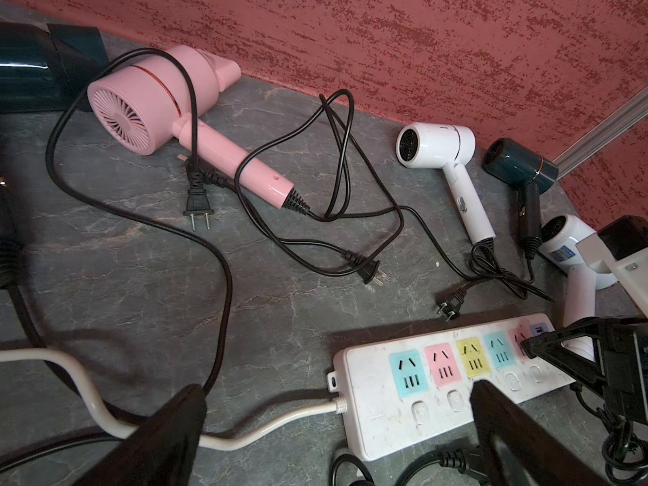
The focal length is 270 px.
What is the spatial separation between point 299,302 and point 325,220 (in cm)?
9.5

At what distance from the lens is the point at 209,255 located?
272 millimetres

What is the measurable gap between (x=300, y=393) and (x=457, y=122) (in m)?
0.557

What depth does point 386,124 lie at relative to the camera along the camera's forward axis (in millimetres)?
493

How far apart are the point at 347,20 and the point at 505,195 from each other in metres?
0.404

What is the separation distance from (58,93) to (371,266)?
344mm

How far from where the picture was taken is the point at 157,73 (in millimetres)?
271

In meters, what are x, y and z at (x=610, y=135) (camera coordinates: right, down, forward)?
(0.644, -0.226, 0.578)

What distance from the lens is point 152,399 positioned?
208 millimetres

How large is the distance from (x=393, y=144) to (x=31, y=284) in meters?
0.465

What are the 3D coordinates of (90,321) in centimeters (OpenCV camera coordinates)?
(-17.8, 5.6, 21.8)

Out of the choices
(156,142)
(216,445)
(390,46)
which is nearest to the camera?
(216,445)

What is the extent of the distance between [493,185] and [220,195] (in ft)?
1.635

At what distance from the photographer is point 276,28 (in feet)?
1.311

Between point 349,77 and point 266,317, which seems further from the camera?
point 349,77

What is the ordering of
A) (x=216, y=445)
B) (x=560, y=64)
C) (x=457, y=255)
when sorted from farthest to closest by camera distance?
(x=560, y=64) → (x=457, y=255) → (x=216, y=445)

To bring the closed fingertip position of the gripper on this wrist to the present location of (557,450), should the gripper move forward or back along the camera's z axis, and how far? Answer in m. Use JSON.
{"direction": "back", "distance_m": 0.033}

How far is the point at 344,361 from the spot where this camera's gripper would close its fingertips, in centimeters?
14.6

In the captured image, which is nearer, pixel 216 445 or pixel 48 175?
pixel 216 445

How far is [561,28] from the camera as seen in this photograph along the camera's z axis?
0.414 m

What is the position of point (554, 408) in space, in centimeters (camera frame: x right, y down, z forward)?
(28.1, 18.8, 31.8)

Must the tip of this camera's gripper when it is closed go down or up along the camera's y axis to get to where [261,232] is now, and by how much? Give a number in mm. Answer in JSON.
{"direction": "up", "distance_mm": 61}

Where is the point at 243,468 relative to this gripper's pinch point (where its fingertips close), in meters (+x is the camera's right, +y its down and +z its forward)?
(-0.063, 0.105, 0.109)

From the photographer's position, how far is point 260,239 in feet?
0.979

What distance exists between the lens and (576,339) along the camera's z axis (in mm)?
282

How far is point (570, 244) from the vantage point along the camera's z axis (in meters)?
0.405
